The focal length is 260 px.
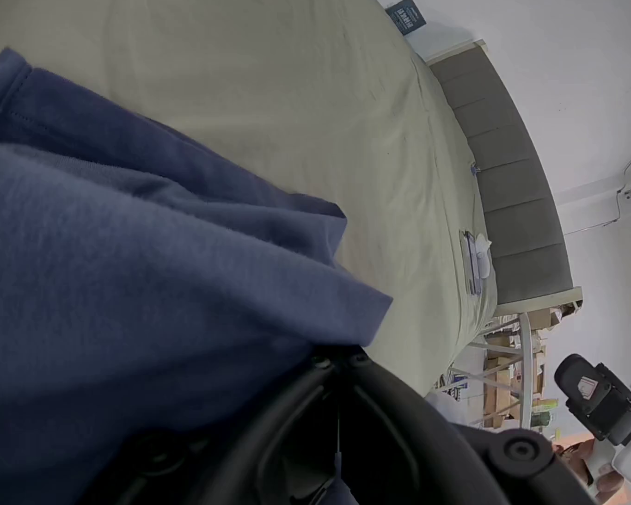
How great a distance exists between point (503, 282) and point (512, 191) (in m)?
0.33

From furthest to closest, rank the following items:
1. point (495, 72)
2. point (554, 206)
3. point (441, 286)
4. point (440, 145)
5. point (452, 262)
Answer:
point (495, 72), point (554, 206), point (440, 145), point (452, 262), point (441, 286)

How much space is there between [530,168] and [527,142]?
10.6 cm

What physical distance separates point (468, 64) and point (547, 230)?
813 mm

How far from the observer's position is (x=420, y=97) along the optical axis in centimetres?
50.5

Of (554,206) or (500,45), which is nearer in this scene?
(554,206)

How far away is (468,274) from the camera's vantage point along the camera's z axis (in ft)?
1.70

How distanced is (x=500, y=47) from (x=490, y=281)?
122.9cm

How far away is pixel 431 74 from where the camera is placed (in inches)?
34.22

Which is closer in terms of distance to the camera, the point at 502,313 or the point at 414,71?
the point at 414,71

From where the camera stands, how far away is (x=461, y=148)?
0.75 m

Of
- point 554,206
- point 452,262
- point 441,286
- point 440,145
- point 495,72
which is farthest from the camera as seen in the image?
point 495,72

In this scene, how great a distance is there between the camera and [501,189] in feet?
2.51

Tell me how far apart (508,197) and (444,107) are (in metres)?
0.40

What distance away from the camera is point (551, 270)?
0.64 meters

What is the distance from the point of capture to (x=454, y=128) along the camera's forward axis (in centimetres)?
76.4

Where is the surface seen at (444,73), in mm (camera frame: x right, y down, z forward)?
(581, -808, 907)

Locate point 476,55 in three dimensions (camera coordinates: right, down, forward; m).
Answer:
(0.726, -0.893, 0.812)

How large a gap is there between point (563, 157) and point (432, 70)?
1337 mm

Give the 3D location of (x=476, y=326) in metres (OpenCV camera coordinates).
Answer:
(0.372, 0.183, 0.527)

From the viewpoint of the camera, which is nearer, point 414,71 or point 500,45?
point 414,71

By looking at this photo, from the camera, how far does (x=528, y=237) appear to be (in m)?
0.70

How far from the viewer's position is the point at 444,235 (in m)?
0.41
